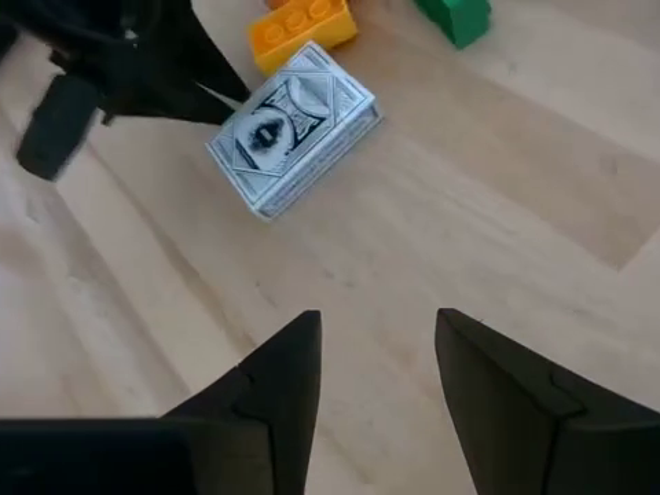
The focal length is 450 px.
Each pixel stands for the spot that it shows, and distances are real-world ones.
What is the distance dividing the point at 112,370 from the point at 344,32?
9.92 inches

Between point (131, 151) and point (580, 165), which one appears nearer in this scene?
point (580, 165)

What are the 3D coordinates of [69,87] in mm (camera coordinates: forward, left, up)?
(195, 115, 71)

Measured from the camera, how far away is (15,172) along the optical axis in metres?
0.389

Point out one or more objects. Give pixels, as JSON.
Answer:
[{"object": "green block", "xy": [455, 18]}]

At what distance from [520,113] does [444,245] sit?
7.6 centimetres

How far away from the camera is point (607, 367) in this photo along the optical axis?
171 mm

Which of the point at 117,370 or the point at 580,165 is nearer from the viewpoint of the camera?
the point at 580,165

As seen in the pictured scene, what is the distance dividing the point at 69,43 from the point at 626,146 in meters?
0.267

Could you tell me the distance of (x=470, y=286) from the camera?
0.201 meters

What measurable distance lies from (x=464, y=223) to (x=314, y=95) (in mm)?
110

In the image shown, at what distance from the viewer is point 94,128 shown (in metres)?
0.361

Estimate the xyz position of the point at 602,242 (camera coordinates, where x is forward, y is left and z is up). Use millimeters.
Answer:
(184, -115, 2)

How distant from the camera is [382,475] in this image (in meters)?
0.193

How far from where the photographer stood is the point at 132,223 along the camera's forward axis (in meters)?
0.308

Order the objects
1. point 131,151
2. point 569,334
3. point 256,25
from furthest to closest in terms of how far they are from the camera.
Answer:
point 131,151 → point 256,25 → point 569,334

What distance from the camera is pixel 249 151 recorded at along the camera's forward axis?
10.06 inches

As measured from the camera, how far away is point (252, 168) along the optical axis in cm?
25.1
